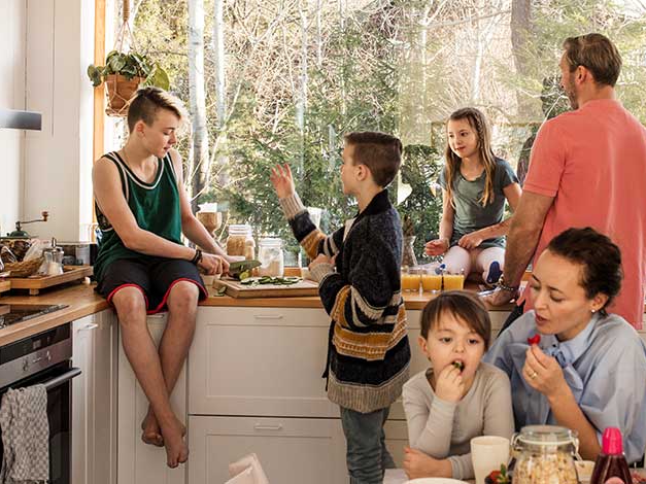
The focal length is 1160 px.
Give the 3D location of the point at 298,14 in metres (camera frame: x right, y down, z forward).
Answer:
(-0.09, -0.87, 4.47)

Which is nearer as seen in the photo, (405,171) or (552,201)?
(552,201)

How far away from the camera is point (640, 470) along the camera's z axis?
6.43ft

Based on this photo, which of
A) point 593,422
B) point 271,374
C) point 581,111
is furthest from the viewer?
point 271,374

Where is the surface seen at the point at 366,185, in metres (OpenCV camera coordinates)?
(0.12, -0.16, 3.25)

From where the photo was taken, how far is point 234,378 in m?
3.81

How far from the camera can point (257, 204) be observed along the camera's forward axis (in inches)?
177

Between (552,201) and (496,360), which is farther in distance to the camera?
(552,201)

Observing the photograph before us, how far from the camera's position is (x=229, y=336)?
12.5 ft

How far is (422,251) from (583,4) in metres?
1.12

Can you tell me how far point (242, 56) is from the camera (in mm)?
4497

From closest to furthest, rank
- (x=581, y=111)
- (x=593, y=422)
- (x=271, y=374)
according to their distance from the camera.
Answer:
1. (x=593, y=422)
2. (x=581, y=111)
3. (x=271, y=374)

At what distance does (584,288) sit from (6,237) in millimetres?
2316

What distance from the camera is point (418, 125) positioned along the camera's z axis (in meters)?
4.42

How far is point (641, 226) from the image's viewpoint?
3244 mm

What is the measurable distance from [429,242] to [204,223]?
0.85m

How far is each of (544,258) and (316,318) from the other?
1.56 metres

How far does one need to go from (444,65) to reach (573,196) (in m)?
1.35

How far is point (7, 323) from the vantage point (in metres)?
3.10

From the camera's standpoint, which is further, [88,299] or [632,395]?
[88,299]

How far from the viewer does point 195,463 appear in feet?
12.6

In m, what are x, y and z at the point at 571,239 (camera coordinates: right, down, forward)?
(0.50, -0.01, 2.30)

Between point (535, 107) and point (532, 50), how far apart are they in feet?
0.71
